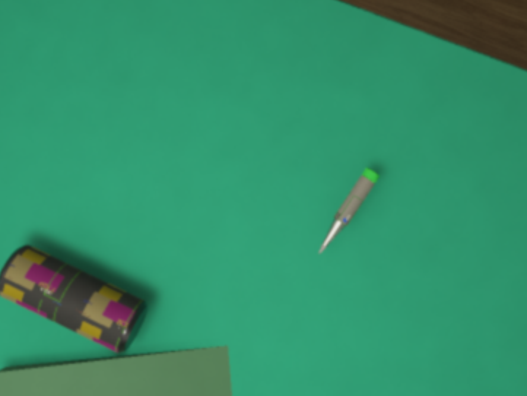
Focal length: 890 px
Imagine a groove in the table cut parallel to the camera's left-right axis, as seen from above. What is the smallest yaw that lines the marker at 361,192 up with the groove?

About 56°

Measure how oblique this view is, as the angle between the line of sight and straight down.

About 6°

